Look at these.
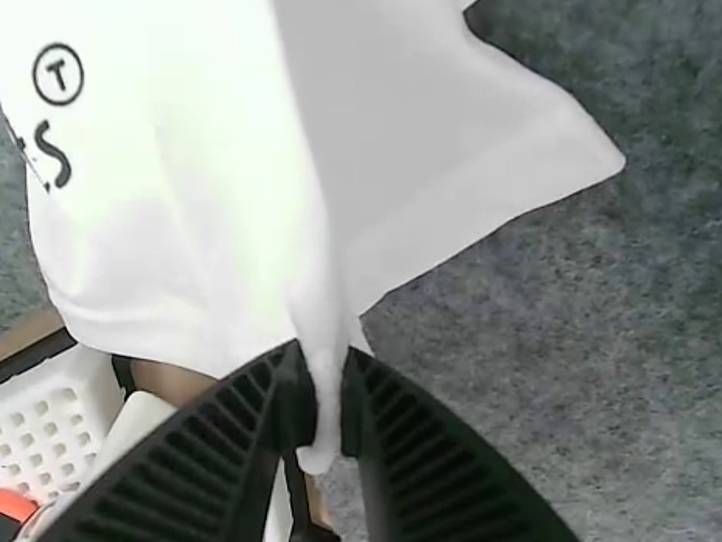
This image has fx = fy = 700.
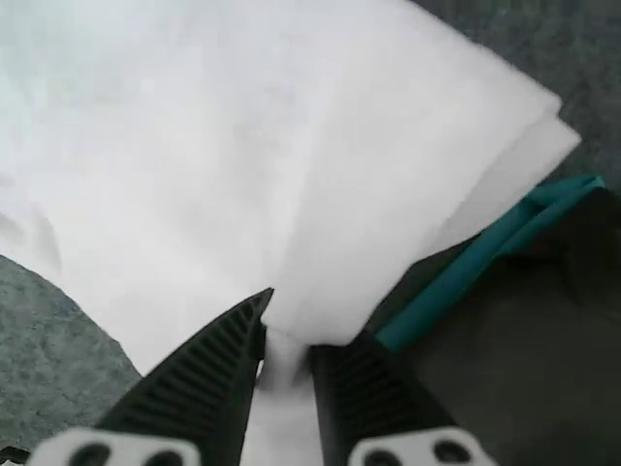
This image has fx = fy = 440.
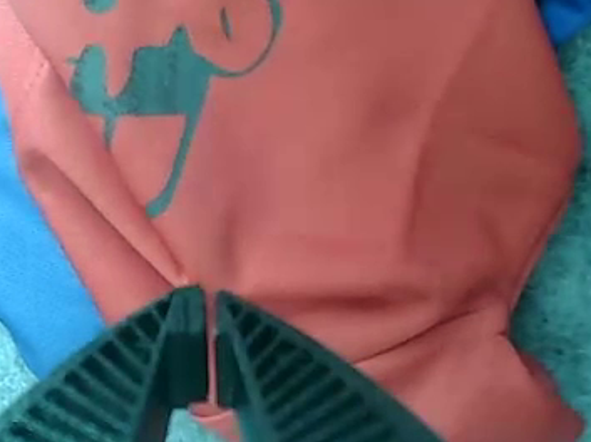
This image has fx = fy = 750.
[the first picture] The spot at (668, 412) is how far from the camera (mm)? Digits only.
199
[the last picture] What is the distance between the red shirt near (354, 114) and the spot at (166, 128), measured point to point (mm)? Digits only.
48
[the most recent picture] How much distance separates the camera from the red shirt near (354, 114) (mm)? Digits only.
195
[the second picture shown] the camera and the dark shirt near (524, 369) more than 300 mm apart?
no
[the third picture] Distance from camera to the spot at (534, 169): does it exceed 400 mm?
no
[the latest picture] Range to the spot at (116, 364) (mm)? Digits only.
111
